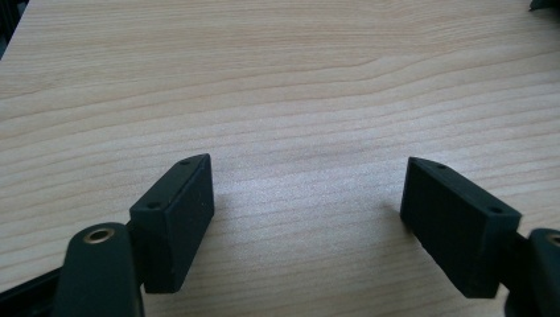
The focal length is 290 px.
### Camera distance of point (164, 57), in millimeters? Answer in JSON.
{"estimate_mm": 148}

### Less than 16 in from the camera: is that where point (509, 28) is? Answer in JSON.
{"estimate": true}

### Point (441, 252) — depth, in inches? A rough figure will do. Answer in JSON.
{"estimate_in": 3}

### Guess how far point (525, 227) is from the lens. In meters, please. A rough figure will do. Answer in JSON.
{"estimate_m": 0.11}

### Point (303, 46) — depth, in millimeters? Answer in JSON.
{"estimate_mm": 152}

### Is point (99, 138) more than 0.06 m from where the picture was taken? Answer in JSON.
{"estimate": true}

